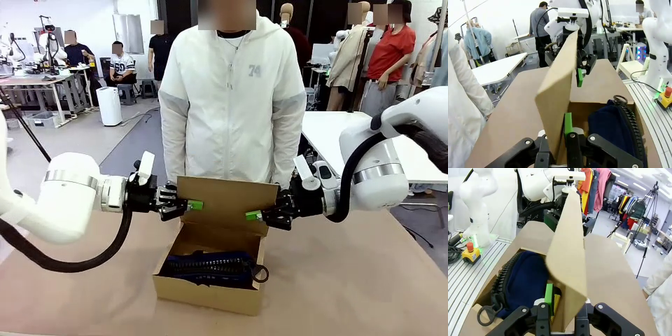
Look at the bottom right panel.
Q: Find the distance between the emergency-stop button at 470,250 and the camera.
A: Approx. 0.52 m.
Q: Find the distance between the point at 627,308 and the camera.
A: Approx. 0.36 m.
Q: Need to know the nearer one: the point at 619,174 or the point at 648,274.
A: The point at 648,274.
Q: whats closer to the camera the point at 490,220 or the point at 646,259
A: The point at 490,220.
